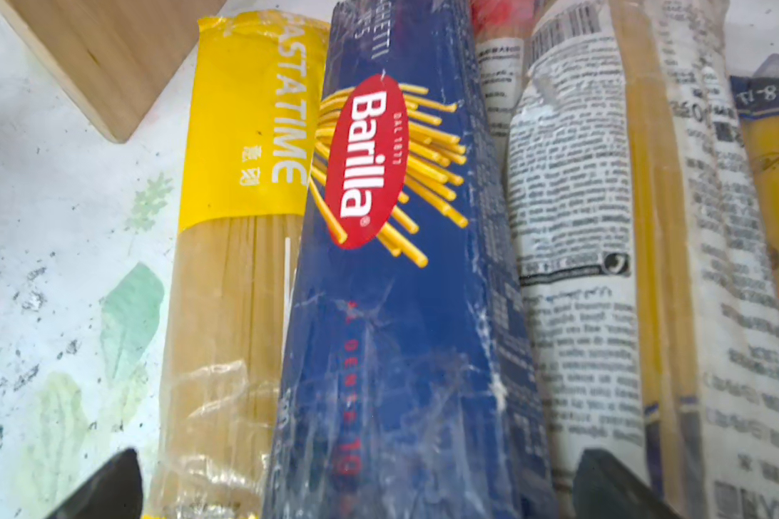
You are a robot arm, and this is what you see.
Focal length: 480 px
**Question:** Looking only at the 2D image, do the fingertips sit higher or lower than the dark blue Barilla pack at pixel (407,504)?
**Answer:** higher

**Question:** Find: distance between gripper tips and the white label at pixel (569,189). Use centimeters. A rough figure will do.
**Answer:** 10 cm

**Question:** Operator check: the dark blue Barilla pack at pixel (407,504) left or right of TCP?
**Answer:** right

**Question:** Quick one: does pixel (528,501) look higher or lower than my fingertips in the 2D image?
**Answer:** lower

